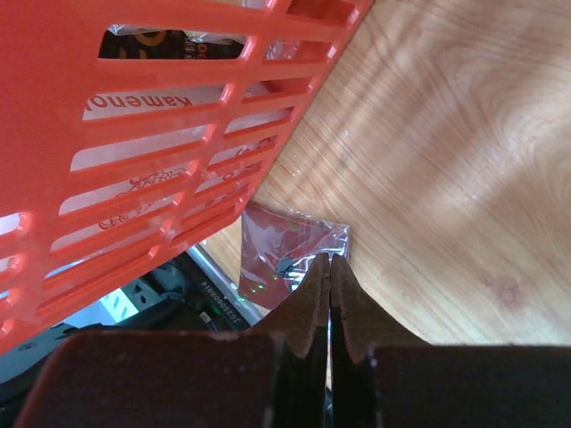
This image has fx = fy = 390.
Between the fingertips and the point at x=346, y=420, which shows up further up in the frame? the fingertips
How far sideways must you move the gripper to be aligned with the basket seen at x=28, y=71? left by 48 millimeters
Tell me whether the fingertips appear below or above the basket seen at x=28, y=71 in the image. below
